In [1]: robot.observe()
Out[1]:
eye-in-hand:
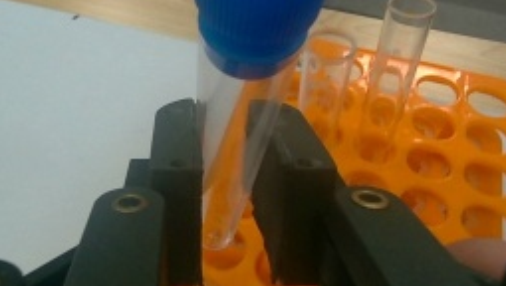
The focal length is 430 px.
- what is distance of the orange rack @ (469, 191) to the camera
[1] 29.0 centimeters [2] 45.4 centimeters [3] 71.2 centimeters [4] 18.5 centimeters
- 4
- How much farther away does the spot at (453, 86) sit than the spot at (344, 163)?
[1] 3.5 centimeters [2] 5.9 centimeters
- 1
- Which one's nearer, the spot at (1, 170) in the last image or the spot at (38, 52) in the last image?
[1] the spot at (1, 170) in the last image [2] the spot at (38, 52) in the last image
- 1
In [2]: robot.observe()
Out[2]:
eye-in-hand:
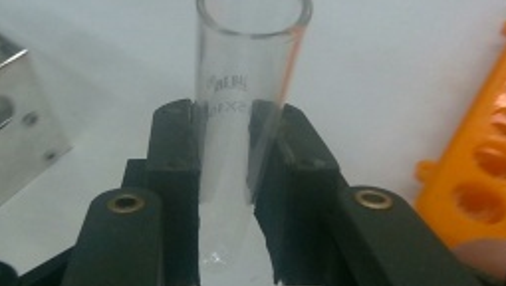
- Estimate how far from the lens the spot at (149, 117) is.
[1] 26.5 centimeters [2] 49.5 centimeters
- 1
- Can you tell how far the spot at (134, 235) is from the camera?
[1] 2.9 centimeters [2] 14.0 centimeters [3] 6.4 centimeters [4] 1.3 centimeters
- 3
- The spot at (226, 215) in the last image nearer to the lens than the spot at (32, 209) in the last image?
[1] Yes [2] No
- 1
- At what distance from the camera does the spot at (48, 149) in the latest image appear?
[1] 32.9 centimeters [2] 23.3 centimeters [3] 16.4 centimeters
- 2
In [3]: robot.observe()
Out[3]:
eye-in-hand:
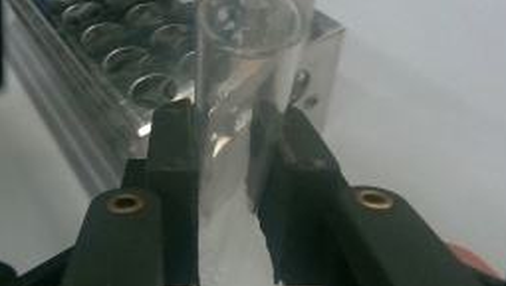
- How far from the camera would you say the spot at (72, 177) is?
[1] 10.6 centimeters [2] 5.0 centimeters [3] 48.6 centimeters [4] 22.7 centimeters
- 4
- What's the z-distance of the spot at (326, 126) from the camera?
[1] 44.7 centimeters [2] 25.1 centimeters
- 2
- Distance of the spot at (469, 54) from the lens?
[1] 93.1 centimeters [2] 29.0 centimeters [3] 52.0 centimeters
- 2
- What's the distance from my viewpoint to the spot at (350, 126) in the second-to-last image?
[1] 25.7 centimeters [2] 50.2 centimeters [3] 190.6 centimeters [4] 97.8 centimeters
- 1
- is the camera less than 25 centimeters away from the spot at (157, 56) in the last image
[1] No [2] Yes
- 2
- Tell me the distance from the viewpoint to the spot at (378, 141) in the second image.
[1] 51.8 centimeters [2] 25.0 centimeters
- 2
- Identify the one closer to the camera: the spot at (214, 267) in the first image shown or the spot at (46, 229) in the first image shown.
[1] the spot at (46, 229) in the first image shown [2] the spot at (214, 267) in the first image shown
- 2
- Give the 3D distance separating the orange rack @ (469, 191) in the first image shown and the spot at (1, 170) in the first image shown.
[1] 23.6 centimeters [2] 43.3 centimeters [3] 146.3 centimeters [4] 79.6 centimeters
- 1
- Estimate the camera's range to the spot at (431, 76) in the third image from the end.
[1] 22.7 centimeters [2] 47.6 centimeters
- 1
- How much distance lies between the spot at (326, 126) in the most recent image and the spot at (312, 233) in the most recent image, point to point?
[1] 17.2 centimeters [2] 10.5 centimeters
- 1
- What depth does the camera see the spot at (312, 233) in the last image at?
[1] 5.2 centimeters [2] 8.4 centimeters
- 2
